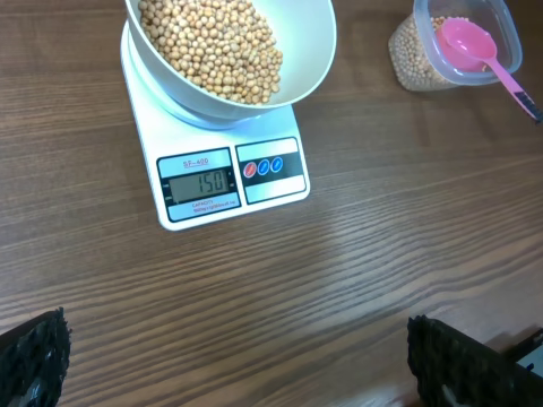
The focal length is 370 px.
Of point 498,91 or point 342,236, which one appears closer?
point 342,236

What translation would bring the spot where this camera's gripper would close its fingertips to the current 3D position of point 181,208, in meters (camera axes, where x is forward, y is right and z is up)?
(0.209, -0.068, 0.030)

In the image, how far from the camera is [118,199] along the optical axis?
0.975 feet

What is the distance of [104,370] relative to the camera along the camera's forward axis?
0.890 feet

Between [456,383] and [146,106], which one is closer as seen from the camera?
[456,383]

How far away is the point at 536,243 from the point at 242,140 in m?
0.469

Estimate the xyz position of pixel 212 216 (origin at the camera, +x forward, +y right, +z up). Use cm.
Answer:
(31.7, -5.2, -1.1)

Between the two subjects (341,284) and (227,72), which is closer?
(227,72)

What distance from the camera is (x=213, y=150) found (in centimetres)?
32.0

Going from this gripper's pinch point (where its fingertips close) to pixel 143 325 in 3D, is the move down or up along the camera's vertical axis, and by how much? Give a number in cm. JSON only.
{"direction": "down", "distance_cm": 6.4}

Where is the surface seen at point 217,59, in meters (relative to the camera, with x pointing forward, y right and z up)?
(0.294, -0.044, 0.116)

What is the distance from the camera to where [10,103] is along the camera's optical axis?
0.273 m

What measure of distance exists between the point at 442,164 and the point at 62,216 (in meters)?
0.440

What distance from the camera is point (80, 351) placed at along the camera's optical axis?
0.874ft

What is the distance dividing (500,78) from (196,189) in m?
0.371

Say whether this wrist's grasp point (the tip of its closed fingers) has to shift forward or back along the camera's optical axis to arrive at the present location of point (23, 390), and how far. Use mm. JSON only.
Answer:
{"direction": "back", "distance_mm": 18}

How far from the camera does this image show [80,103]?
29.7 centimetres

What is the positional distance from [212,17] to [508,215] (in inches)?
18.57

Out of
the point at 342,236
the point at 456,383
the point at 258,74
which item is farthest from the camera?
the point at 342,236

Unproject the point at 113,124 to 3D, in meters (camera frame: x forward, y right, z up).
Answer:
(0.306, -0.135, 0.067)

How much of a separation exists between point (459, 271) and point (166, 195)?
1.210 feet

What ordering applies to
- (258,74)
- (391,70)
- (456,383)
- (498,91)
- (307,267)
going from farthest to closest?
(498,91), (391,70), (307,267), (258,74), (456,383)

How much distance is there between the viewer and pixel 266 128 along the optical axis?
34.7 cm

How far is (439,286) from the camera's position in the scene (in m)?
0.443

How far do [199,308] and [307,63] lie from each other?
0.746ft

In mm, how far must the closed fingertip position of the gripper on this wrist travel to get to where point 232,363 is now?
248

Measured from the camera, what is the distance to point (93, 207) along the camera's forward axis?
287mm
